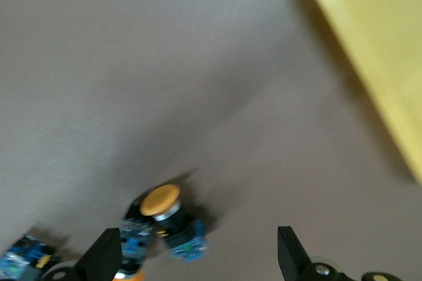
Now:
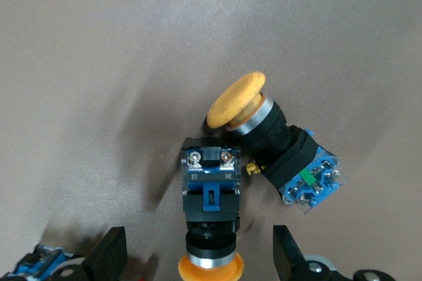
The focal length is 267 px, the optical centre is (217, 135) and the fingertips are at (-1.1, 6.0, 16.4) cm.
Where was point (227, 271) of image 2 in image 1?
out of view
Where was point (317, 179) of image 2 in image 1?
[191, 250]
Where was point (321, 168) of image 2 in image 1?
[195, 246]
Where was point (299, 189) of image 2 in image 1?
[180, 251]
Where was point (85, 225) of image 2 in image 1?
[57, 231]
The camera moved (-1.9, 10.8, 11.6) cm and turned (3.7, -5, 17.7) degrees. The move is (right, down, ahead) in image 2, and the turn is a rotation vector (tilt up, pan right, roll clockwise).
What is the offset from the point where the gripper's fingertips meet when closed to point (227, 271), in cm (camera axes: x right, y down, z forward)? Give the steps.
Match in image 1: out of view, so can't triangulate
Estimated depth ≈ 14.9 cm
Right of the camera = (x - centre x) × depth / focal length = (227 - 217) × 14.9 / 267 = 0.6 cm
Down from the camera = (y - centre y) × depth / focal length = (271 - 135) × 14.9 / 267 = 7.6 cm
Offset = (right, down, depth) - fingertips = (0.6, 7.6, 14.9) - (-1.1, 6.0, 16.4) = (1.7, 1.6, -1.5) cm
If I closed now, would that point be between the fingertips? maybe
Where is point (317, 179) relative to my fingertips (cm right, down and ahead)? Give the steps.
Match in image 1: (191, 250)
Lens distortion: small
Corrected for the turn = (191, 250) rotated by (-3.7, 5, -17.7) degrees = (254, 270)
Shift in y = 270 - 179 = 91 px
Pixels from centre = 270 - 135 = 135 px
Depth = (focal length × move down - pixels from centre × move ahead) / shift = (267 × 10.8 - 135 × 11.6) / 91 = (2883.6 - 1566) / 91 = 1317.6 / 91 = 14.5 cm
Right of the camera = (x - centre x) × depth / focal length = (317 - 217) × 14.5 / 267 = 5.4 cm
Down from the camera = (y - centre y) × depth / focal length = (179 - 135) × 14.5 / 267 = 2.4 cm
Offset = (right, down, depth) - fingertips = (5.4, 2.4, 14.5) - (-1.1, 6.0, 16.4) = (6.5, -3.6, -1.9) cm
If I closed now, would that point be between the fingertips? no
